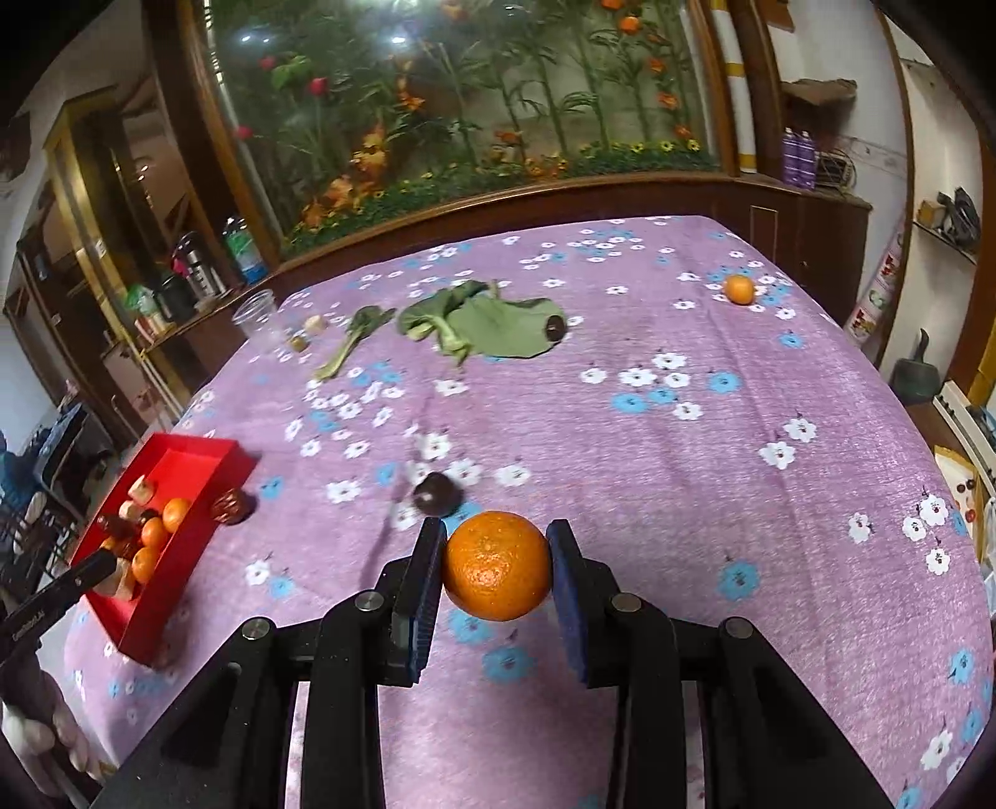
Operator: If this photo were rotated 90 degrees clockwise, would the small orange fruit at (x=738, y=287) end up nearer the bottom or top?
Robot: bottom
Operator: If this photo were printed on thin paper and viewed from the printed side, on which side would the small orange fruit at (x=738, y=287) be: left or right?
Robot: right
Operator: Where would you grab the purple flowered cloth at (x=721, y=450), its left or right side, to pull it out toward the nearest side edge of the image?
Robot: right
